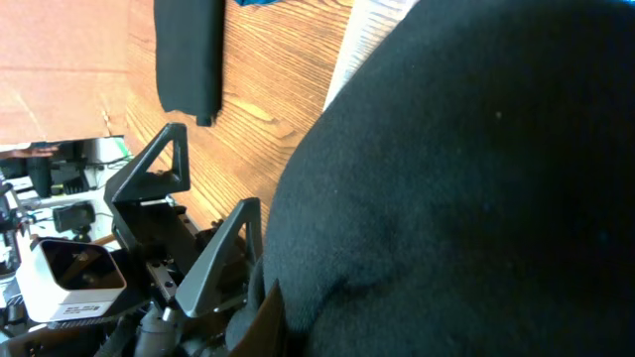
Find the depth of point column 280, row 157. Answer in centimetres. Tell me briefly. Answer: 42.5cm from the camera.
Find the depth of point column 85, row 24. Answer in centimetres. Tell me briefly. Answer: 59.7cm from the camera.
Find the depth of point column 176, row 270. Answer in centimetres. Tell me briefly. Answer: 23.5cm from the camera.
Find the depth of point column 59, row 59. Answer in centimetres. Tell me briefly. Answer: 59.3cm from the camera.
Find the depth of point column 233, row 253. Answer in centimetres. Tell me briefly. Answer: 23.1cm from the camera.
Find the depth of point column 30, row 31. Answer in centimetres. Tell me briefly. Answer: 54.9cm from the camera.
